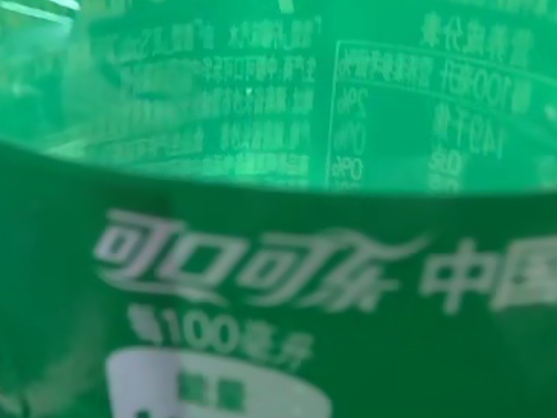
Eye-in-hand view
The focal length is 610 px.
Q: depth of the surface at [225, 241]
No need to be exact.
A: 5 centimeters
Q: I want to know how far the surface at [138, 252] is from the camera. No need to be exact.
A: 5 centimeters
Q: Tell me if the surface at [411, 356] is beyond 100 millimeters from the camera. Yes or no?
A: No
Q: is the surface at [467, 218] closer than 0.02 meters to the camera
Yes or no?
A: No
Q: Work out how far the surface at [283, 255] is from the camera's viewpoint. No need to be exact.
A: 5 centimeters
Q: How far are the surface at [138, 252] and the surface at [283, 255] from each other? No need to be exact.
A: 1 centimeter
